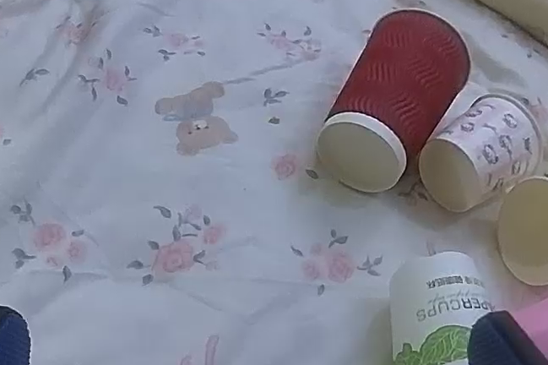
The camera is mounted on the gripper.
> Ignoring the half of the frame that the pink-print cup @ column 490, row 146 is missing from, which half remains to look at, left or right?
Right
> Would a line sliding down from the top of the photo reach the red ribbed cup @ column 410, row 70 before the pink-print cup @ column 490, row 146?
Yes
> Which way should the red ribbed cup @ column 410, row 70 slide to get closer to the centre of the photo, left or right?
Left
